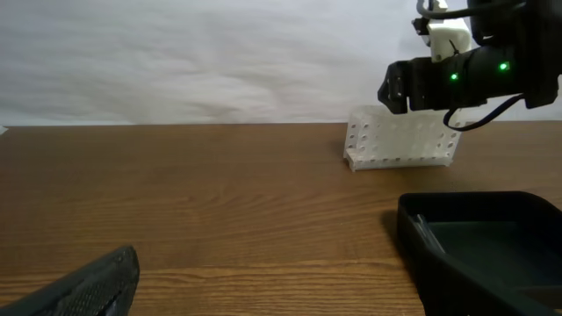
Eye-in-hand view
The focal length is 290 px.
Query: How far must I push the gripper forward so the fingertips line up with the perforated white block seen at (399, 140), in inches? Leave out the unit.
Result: 13.9
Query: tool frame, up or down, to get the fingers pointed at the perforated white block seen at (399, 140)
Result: down
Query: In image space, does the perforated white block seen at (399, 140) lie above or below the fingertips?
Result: above
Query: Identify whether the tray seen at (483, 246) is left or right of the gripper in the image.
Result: right
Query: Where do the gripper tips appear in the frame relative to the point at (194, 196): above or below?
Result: below
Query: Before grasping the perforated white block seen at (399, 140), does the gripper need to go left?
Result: no
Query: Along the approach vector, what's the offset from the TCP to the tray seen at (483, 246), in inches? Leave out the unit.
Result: 7.3
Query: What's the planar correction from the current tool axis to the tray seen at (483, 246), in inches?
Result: right: 9.4, then down: 6.4
